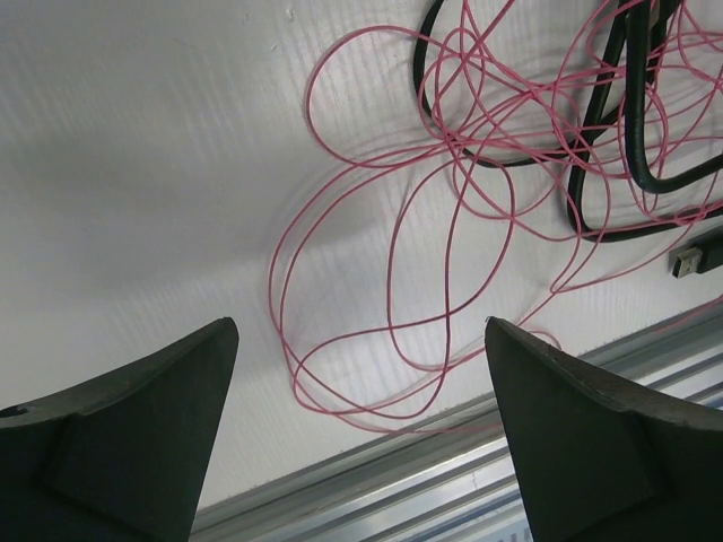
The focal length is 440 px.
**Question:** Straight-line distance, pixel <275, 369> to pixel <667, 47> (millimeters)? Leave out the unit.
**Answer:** 233

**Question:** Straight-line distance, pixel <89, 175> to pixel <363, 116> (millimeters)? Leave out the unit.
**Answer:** 104

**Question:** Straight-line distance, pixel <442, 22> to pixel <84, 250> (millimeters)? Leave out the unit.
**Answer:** 163

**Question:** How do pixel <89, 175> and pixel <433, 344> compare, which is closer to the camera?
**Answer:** pixel <89, 175>

